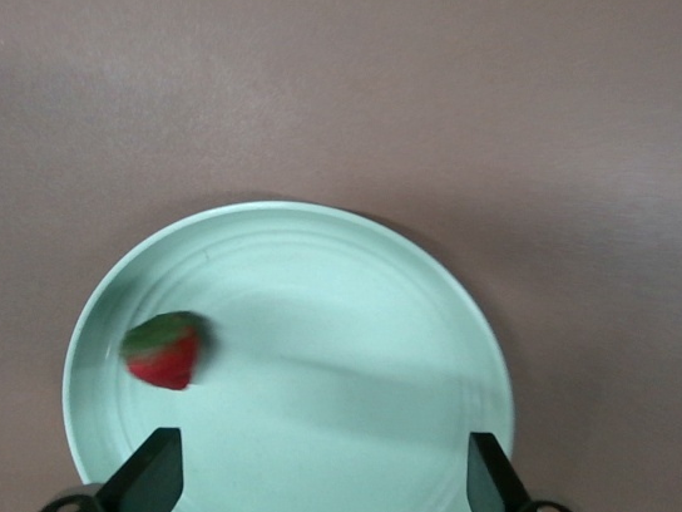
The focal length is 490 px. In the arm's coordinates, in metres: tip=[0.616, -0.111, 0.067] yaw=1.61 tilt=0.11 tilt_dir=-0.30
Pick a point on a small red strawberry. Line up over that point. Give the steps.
Small red strawberry: pixel (161, 348)
Going straight down, the gripper lands at: (339, 379)
Offset right in the image ≈ -0.076 m
Offset up in the image ≈ 0.023 m
Image right, in the arm's axes = (cos(yaw), sin(yaw)) = (cos(1.61), sin(1.61)) = (-0.039, 0.999)
Image up, in the arm's axes = (-sin(yaw), cos(yaw)) = (-0.999, -0.039)
Move = offset right · image right + offset up · image up = -0.076 · (-0.039, 0.999) + 0.023 · (-0.999, -0.039) = (-0.020, -0.077) m
Goal = tip + move = (0.616, -0.111) + (-0.020, -0.077) = (0.596, -0.188) m
Distance to move = √((-0.020)² + (-0.077)²) = 0.080 m
Lined up already (within 0.02 m)? 0.080 ≥ 0.02, so no
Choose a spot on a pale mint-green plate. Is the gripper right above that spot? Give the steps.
Pale mint-green plate: pixel (342, 392)
Going straight down, the gripper lands at: (339, 379)
Offset right in the image ≈ 0.001 m
Offset up in the image ≈ -0.006 m
Image right, in the arm's axes = (cos(yaw), sin(yaw)) = (cos(1.61), sin(1.61)) = (-0.039, 0.999)
Image up, in the arm's axes = (-sin(yaw), cos(yaw)) = (-0.999, -0.039)
Move = offset right · image right + offset up · image up = 0.001 · (-0.039, 0.999) + (-0.006) · (-0.999, -0.039) = (0.006, 0.001) m
Goal = tip + move = (0.616, -0.111) + (0.006, 0.001) = (0.622, -0.110) m
Distance to move = √(0.006² + 0.001²) = 0.006 m
Lined up (within 0.02 m)? 0.006 < 0.02, so yes
